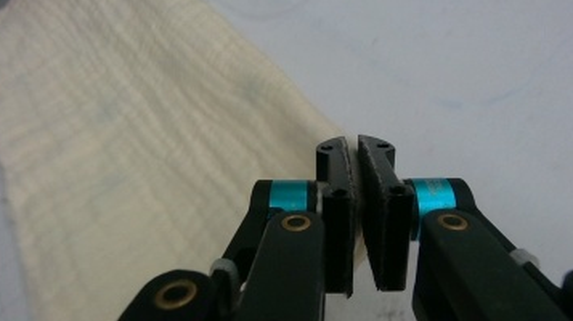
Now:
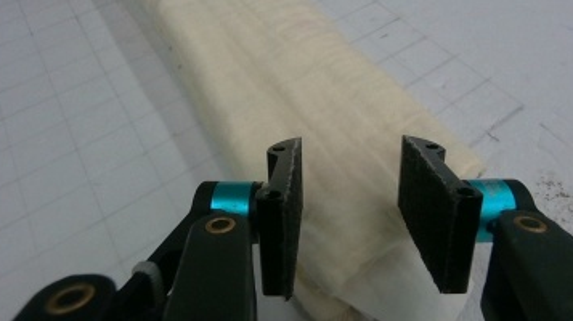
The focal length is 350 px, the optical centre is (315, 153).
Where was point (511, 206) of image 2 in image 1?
on the gripper
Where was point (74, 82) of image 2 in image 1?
out of view
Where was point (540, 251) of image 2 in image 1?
on the gripper
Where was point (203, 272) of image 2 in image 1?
on the gripper
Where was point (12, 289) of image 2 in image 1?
out of view
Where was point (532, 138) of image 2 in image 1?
hidden
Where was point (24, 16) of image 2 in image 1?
out of view
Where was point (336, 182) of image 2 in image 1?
out of view
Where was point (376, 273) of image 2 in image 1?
out of view
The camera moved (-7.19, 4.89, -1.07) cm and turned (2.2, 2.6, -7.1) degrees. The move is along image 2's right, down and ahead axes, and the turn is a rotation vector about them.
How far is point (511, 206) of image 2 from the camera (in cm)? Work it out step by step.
In image 1: it moves with the camera, so can't triangulate
Depth ~ 7.4 cm
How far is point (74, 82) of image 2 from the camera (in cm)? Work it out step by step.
In image 1: out of view, so can't triangulate
Depth ~ 17.0 cm
